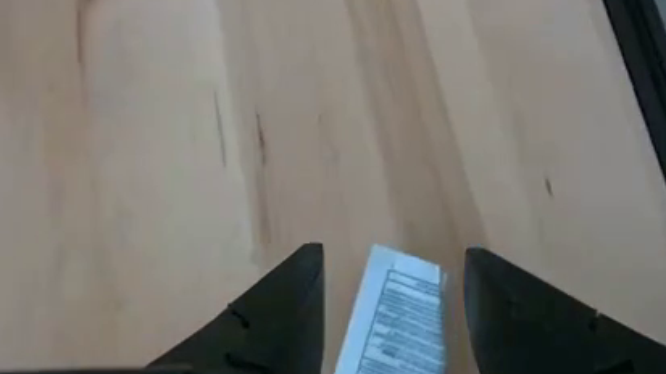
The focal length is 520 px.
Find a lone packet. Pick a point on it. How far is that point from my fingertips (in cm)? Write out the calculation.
Where the fingertips would meet: at (401, 268), depth ~ 11.0 cm
Lone packet: at (391, 349), depth ~ 15.3 cm
Forward = object depth - fingertip depth = 15.3 - 11.0 = 4.3 cm
Right of the fingertips ~ 0.1 cm
Down from the fingertips ~ 3.1 cm
Distance = sqrt(forward**2 + right**2 + down**2) = sqrt(4.3**2 + 0.1**2 + 3.1**2) = 5.3 cm
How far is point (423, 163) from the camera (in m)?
0.17
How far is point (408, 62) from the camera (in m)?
0.18
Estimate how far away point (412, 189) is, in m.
0.17
